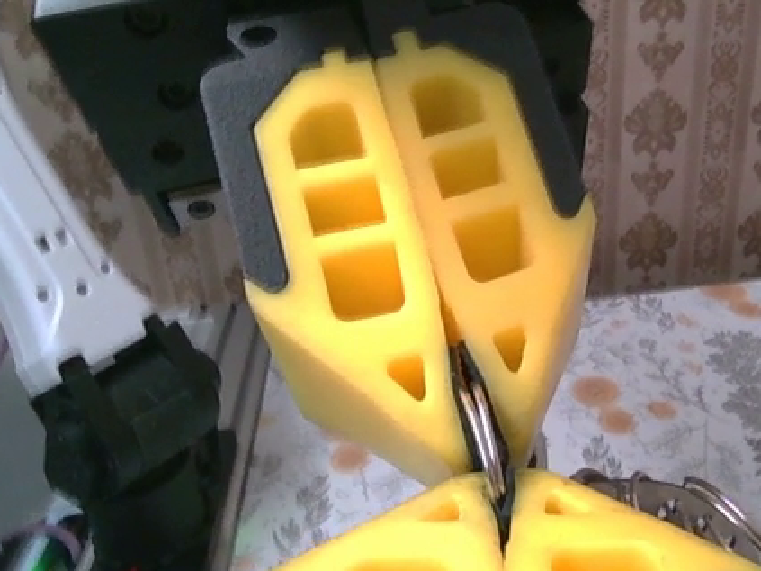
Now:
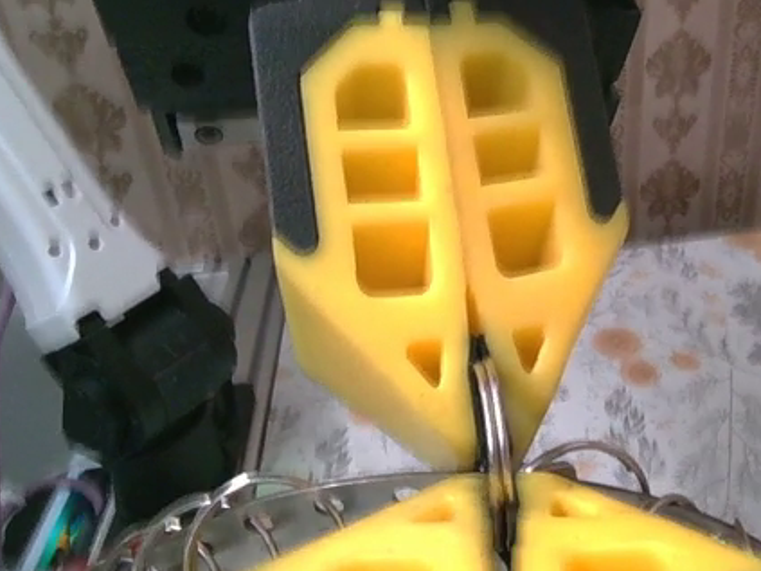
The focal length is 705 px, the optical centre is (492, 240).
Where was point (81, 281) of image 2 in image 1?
[66, 326]
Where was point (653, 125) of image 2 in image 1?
[632, 179]
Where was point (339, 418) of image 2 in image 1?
[320, 465]
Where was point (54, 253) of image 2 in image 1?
[43, 297]
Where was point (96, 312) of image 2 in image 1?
[79, 356]
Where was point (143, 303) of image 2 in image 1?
[127, 349]
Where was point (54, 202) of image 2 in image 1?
[46, 249]
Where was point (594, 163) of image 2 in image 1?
moved
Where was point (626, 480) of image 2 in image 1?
hidden
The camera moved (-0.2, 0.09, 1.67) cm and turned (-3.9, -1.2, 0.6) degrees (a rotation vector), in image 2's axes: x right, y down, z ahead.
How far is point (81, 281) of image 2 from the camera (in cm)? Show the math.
Same point in image 1: (66, 326)
Lens distortion: small
Without the rotation = (66, 326) rotated by (3.9, 1.2, -0.6) degrees = (89, 281)
Disparity in x = 89 − 81 = 8 px, too small to triangulate
Estimated depth ≈ 35.0 cm
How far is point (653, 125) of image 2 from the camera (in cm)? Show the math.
Same point in image 1: (632, 179)
Lens distortion: small
Without the rotation = (632, 179) rotated by (3.9, 1.2, -0.6) degrees = (648, 128)
Disparity in x = 648 − 653 = -5 px, too small to triangulate
Estimated depth ≈ 73.1 cm
